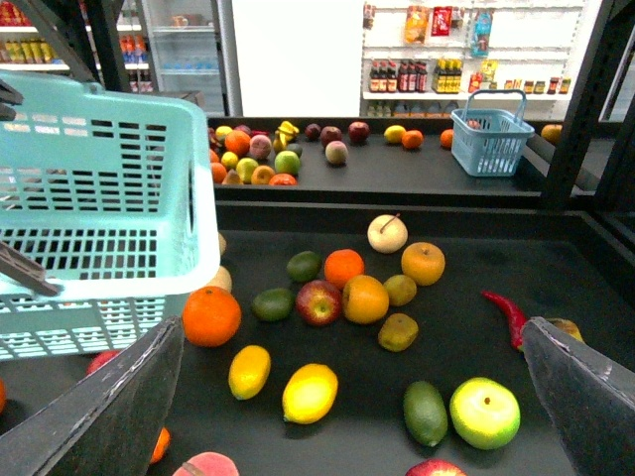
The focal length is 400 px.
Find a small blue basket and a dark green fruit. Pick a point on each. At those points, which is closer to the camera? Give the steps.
Small blue basket: at (491, 139), depth ~ 127.0 cm
Dark green fruit: at (425, 412), depth ~ 51.0 cm
Compare the depths: 51.0 < 127.0
Closer: dark green fruit
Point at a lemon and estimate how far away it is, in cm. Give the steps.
Location: (310, 393)
Edge pixels: (310, 364), (310, 423)
Apparent size = 423 - 364 = 59 px
Actual size ~ 7.7 cm
Distance from the camera = focal length * actual size / apparent size = 400 * 7.7 / 59 = 52.2 cm
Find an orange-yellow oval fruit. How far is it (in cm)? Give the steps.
Location: (249, 371)
Edge pixels: (239, 400), (258, 345)
Apparent size = sqrt((258 - 239)**2 + (400 - 345)**2) = 58 px
Actual size ~ 8.1 cm
Distance from the camera = focal length * actual size / apparent size = 400 * 8.1 / 58 = 55.9 cm
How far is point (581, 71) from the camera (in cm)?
84.1
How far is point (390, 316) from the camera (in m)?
0.674
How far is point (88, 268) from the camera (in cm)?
53.6
